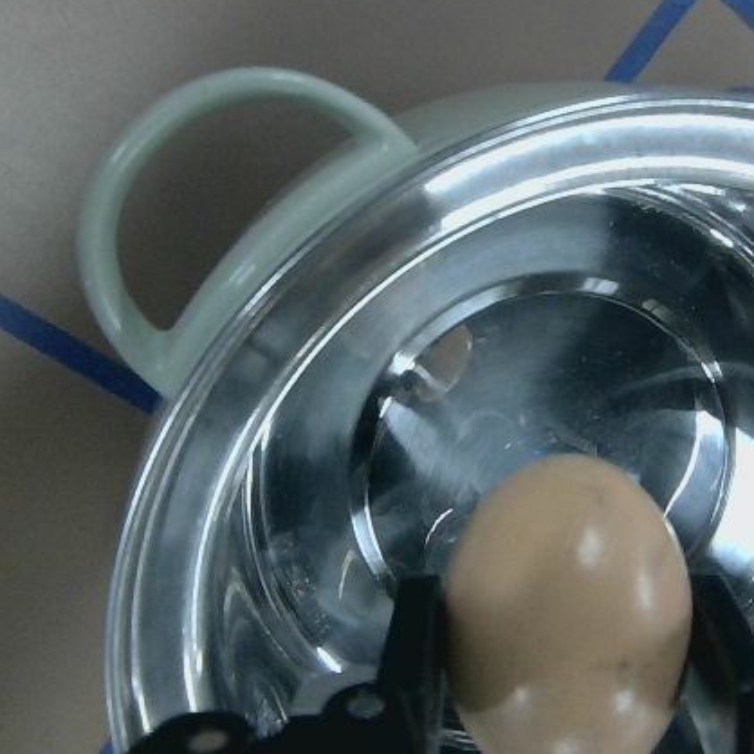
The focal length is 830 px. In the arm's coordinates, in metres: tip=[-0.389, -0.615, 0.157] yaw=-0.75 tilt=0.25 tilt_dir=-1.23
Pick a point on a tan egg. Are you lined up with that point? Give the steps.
Tan egg: pixel (570, 601)
Spot straight below the gripper: (558, 623)
Error right in the image: about -0.006 m
Error up in the image: about 0.019 m
Image right, in the arm's axes = (cos(yaw), sin(yaw)) = (cos(-0.75), sin(-0.75)) = (0.732, -0.682)
Image up, in the arm's axes = (-sin(yaw), cos(yaw)) = (0.682, 0.732)
Move = error right * image right + error up * image up = -0.006 * (0.732, -0.682) + 0.019 * (0.682, 0.732) = (0.009, 0.018) m
New position = tip + move = (-0.389, -0.615) + (0.009, 0.018) = (-0.380, -0.597) m
Length of the move = sqrt(0.009^2 + 0.018^2) = 0.02012 m
Lined up (within 0.02 m)? 0.02012 >= 0.02, so no
